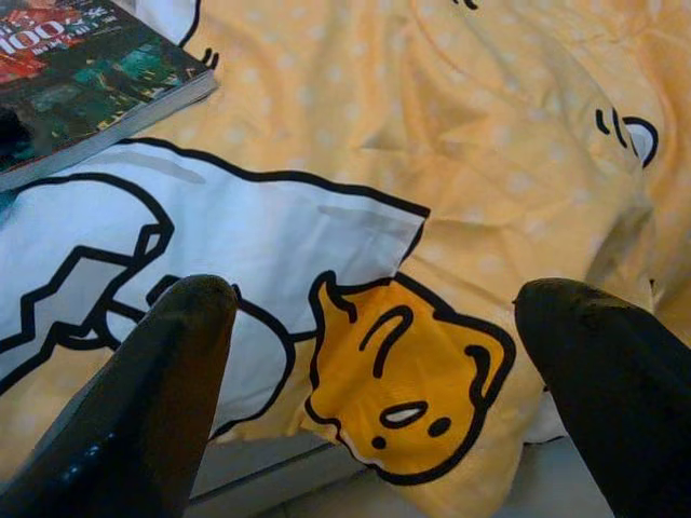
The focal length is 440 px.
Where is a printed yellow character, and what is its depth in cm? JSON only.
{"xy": [408, 372], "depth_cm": 23.4}
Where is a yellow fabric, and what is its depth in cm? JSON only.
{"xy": [445, 105], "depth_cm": 24.4}
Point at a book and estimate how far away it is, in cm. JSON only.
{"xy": [90, 76], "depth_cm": 26.5}
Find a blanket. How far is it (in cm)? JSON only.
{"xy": [392, 162], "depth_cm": 24.8}
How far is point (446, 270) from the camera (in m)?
0.228
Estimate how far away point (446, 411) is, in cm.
22.2
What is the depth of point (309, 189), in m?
0.243
